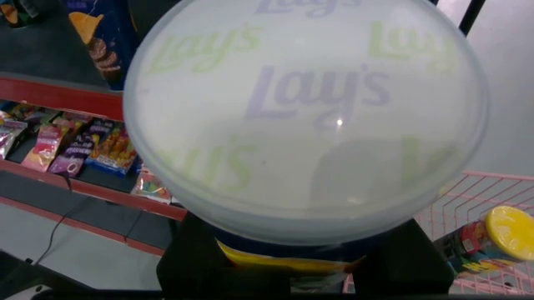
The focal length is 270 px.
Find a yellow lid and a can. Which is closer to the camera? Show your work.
Yellow lid: at (509, 222), depth ≈ 34.1 cm
Can: at (101, 17), depth ≈ 29.3 cm
Comparison: 29.3 < 34.1
Closer to the camera: can
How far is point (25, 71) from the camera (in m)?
0.460
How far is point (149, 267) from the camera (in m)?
1.122
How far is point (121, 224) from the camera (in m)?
1.166
